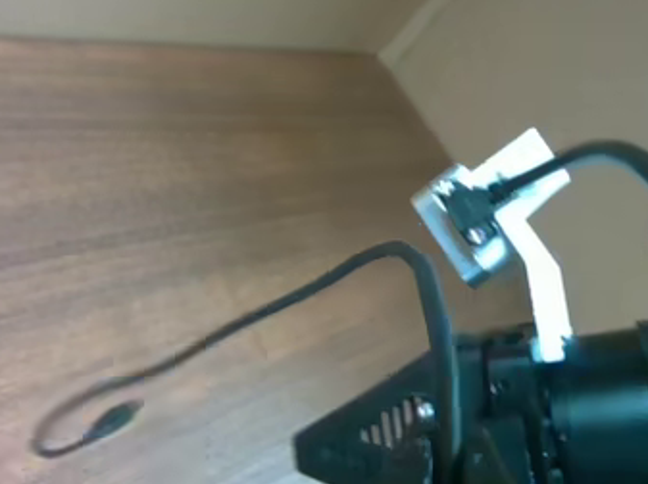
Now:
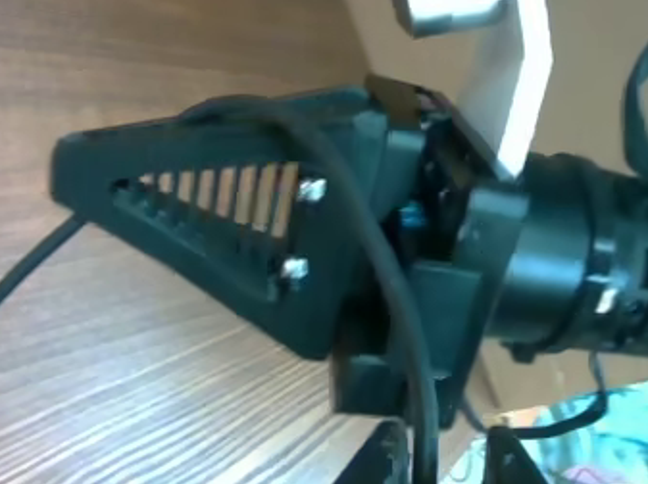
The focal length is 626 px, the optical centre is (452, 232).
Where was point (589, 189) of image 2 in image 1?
moved
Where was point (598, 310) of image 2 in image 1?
moved
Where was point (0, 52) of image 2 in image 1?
[140, 247]
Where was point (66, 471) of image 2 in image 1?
out of view
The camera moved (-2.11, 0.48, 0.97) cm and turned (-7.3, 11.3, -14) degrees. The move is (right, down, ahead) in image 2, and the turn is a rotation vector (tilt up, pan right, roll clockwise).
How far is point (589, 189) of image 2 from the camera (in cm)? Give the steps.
Same point in image 1: it moved, so can't triangulate
Depth ≈ 17.1 cm
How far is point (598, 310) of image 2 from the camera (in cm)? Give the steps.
Same point in image 1: it moved, so can't triangulate
Depth ≈ 17.2 cm
